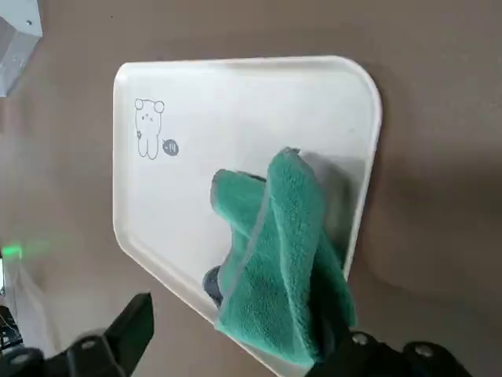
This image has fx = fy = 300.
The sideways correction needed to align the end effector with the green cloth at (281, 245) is 2.2 centimetres to the right.
